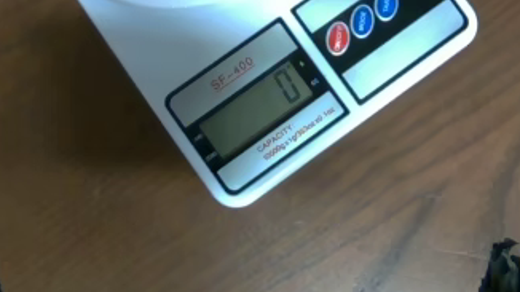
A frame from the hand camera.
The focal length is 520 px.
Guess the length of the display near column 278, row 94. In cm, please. 5.1
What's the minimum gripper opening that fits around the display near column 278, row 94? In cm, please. 1.9
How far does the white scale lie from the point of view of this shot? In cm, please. 24.2
